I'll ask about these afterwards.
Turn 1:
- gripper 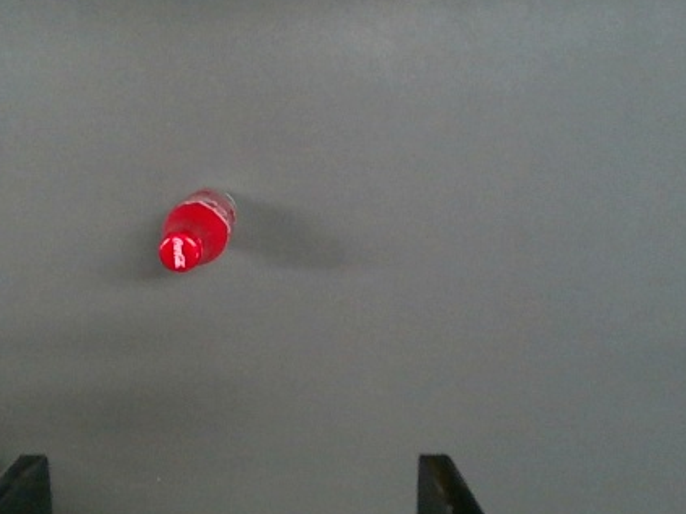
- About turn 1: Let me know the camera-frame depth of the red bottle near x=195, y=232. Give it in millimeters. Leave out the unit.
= 438
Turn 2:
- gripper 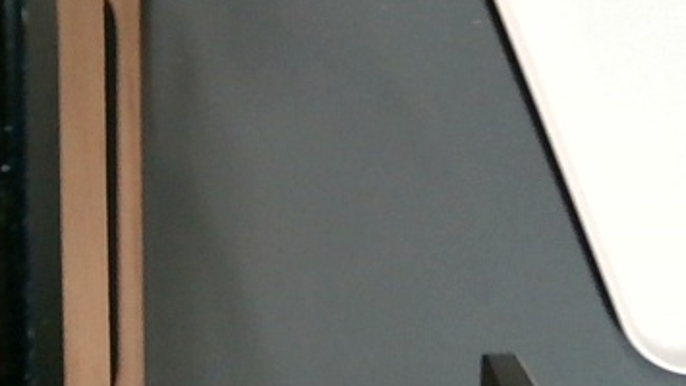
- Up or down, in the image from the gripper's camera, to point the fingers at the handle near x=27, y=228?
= up
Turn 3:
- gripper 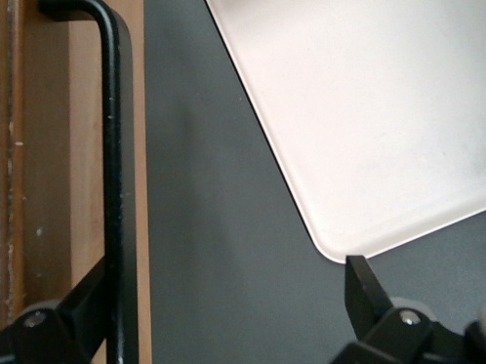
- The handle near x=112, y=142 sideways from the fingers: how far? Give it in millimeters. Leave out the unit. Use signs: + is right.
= -39
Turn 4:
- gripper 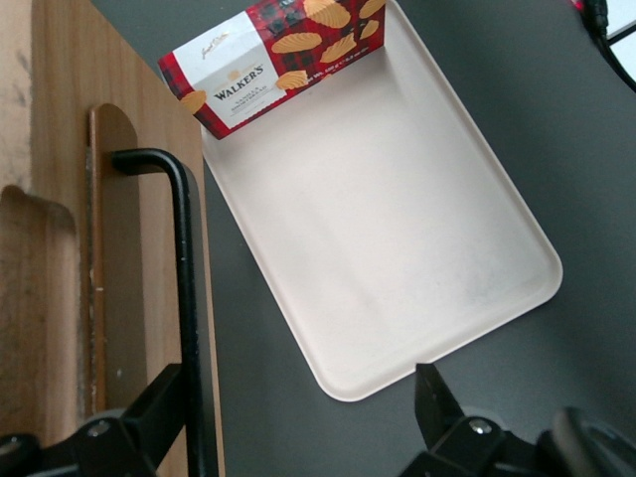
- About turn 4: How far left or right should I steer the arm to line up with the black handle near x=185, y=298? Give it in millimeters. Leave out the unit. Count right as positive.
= -39
